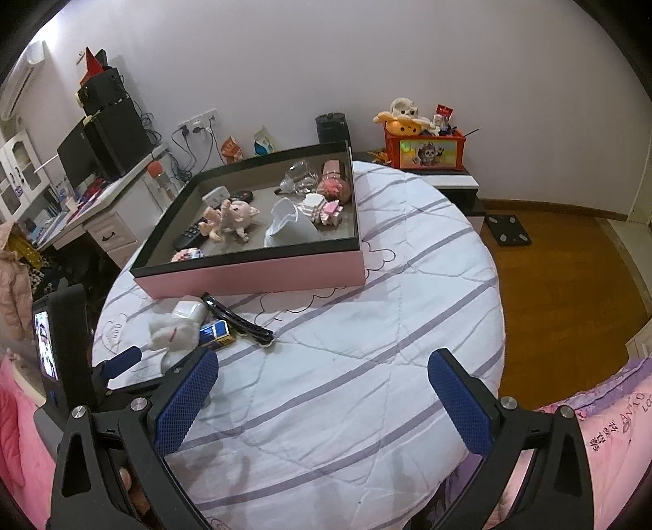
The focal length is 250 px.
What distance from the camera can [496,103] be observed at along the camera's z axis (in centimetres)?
77.4

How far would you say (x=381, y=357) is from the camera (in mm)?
192

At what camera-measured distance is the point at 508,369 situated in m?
0.728

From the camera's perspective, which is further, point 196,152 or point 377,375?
point 196,152

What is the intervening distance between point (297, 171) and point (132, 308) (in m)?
0.310

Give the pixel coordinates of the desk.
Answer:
[100,202]

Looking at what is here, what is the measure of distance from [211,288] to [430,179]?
91.9 cm

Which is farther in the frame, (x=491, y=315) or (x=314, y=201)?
(x=314, y=201)

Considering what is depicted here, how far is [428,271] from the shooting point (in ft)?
0.768

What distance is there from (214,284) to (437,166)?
3.293 feet

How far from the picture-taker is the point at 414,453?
138mm

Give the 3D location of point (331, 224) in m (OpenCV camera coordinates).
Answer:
(0.013, -0.067, 0.301)

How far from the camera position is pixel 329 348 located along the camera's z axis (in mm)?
206

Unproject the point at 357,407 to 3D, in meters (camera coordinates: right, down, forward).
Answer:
(0.027, 0.096, 0.170)

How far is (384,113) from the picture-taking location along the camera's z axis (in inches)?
30.83

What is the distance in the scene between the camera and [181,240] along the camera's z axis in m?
0.321

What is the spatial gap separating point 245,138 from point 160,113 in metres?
0.525

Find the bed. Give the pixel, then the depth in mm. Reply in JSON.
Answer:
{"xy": [366, 387], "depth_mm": 179}

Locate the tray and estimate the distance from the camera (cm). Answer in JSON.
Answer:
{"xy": [253, 277], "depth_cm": 24.1}

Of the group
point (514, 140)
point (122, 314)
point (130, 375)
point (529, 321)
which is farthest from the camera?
point (514, 140)
